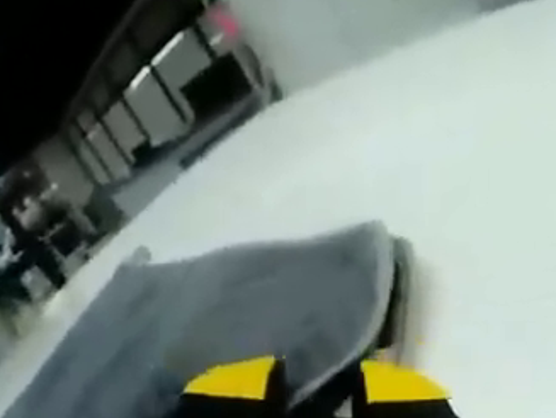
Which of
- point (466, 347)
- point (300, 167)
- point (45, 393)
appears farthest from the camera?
point (300, 167)

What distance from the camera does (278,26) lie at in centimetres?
240.4

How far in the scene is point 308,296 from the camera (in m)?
0.16

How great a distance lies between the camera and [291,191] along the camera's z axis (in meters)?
0.35

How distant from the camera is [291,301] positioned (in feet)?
0.53

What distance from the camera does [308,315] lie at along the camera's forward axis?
0.483ft

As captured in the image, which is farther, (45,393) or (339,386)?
(45,393)

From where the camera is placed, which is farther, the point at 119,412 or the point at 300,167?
the point at 300,167

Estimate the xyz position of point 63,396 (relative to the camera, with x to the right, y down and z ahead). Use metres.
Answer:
(-0.175, 0.151, 0.224)

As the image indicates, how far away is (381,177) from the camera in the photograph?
0.26 metres

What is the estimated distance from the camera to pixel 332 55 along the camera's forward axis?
2400mm

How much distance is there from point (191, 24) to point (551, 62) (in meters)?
3.95

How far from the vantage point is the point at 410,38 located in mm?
2157

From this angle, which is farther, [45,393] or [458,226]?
[45,393]

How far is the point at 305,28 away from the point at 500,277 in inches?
101.96

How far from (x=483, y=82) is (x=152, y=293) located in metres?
0.37

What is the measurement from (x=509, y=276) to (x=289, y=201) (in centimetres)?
22.8

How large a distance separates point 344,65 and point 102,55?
334.4 cm

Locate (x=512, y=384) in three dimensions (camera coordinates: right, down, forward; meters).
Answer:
(0.073, 0.057, 0.087)

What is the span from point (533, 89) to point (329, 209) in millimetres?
204

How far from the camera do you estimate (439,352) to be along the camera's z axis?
116mm

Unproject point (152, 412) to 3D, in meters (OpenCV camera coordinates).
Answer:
(-0.065, 0.102, 0.152)

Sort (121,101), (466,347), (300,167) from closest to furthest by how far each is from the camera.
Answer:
(466,347) < (300,167) < (121,101)
